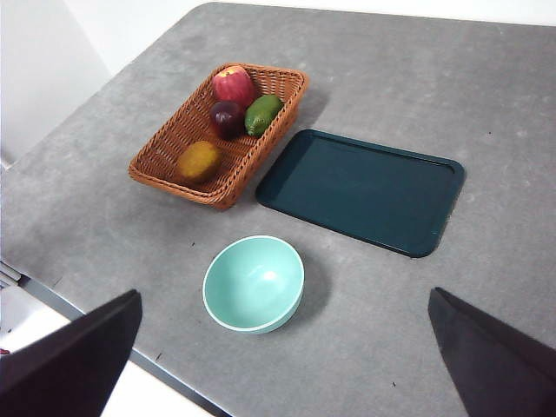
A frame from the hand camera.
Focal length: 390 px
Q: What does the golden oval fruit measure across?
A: 7.0 cm
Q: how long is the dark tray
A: 27.1 cm
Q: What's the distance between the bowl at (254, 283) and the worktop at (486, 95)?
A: 46.2 cm
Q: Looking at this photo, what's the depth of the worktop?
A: 61.7 cm
